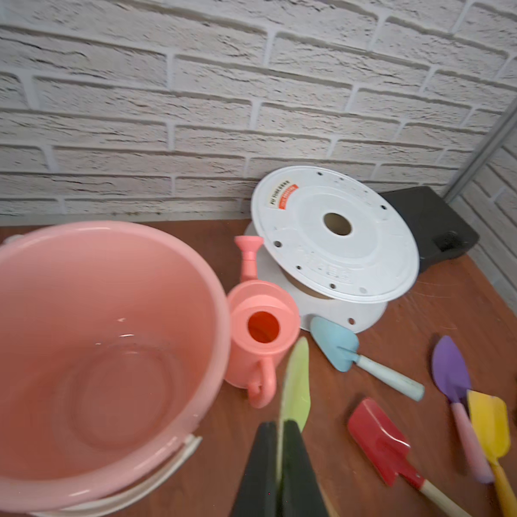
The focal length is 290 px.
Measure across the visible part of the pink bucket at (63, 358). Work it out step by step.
Real span ≈ 20.9 cm
Edges: (9, 243), (114, 491)
Span in the image = √((114 - 9)² + (491 - 243)²) = 269 px
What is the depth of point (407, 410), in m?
0.459
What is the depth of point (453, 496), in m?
0.404
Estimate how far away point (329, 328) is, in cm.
48.8
